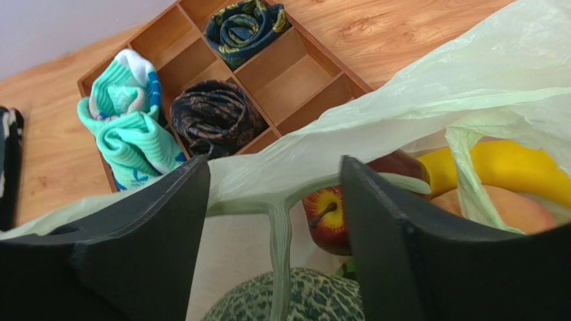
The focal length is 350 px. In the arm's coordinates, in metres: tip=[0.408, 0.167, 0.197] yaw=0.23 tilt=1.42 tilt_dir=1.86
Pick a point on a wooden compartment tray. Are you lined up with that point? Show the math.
Wooden compartment tray: pixel (291, 83)
Where the gripper would land if lowered straight down: (274, 166)
Gap right in the picture ≈ -0.049 m (measured parallel to the ground, though from here the point appears right of the landing spot)
Gap up in the picture ≈ 0.178 m
Picture right, in the arm's axes = (cos(yaw), sin(yaw)) = (cos(0.23), sin(0.23)) = (0.974, 0.228)
Picture up, in the arm's axes = (-sin(yaw), cos(yaw)) = (-0.228, 0.974)
Move = gap right × picture right + gap up × picture up = -0.049 × (0.974, 0.228) + 0.178 × (-0.228, 0.974) = (-0.088, 0.162) m
Target = tip + move = (0.408, 0.167) + (-0.088, 0.162) = (0.320, 0.329) m
Distance to move = √((-0.088)² + 0.162²) = 0.184 m
Lined up (within 0.02 m)? 0.184 ≥ 0.02, so no
